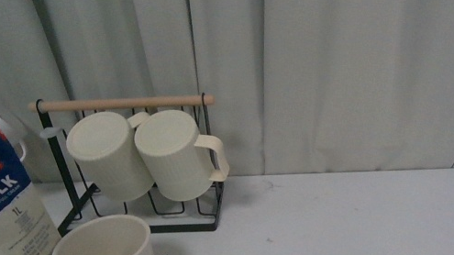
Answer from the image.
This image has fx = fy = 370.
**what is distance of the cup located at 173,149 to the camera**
Approximately 16.6 inches.

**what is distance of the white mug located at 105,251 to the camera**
Approximately 16.3 inches.

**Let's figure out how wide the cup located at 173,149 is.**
About 3.3 inches, judging by the image.

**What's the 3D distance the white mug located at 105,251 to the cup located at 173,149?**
5.5 inches or so.

